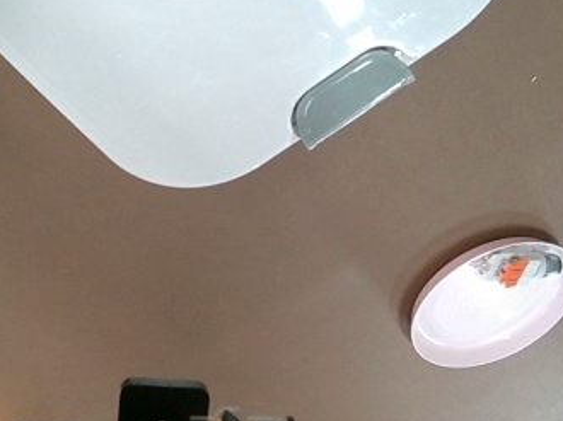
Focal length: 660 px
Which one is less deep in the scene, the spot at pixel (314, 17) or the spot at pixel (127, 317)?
the spot at pixel (314, 17)
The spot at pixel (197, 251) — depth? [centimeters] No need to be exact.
about 59cm
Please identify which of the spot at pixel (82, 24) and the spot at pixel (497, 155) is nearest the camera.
the spot at pixel (82, 24)
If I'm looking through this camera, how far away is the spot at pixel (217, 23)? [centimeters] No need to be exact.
about 31cm
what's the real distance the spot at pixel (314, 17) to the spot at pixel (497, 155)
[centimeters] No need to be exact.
about 35cm
